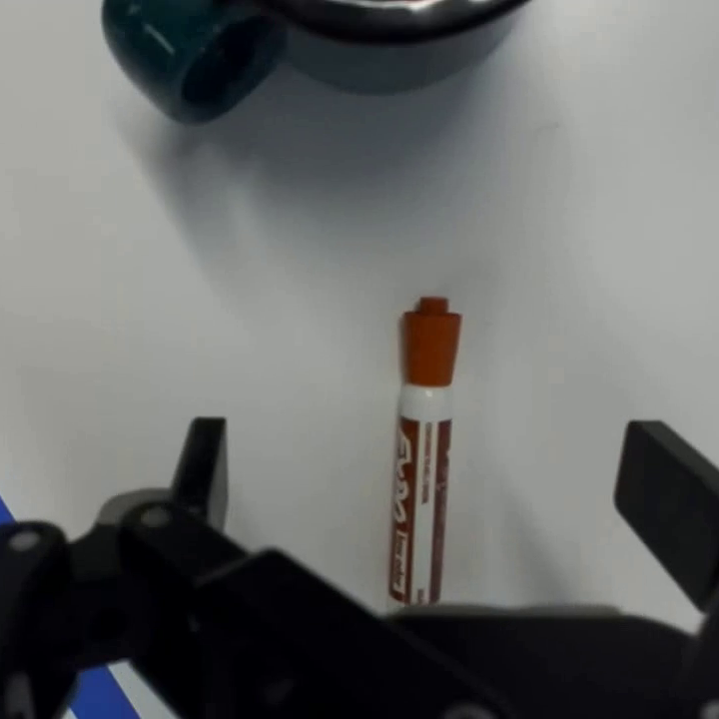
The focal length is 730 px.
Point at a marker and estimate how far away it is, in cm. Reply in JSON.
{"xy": [420, 482], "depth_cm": 24.7}
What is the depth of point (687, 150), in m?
0.229
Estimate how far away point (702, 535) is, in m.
0.129
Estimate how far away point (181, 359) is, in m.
0.260
